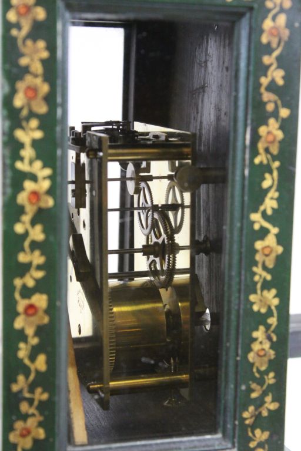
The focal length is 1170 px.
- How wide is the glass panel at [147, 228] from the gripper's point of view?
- 7.0cm
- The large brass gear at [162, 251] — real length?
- 3.6cm
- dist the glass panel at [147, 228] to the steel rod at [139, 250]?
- 1.4cm
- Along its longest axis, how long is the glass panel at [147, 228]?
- 19.2cm
